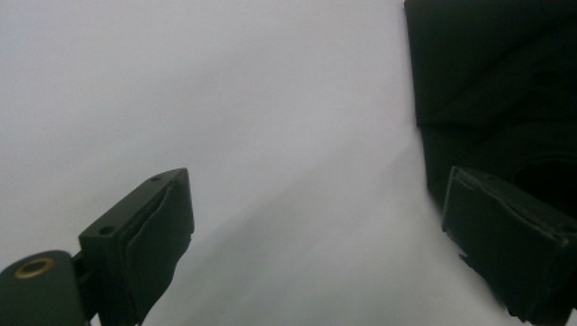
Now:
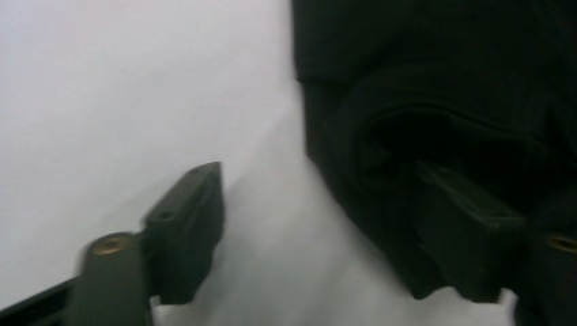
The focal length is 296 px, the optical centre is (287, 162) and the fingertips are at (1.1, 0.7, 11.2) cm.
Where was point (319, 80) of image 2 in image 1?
[439, 128]
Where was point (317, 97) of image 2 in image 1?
[438, 142]
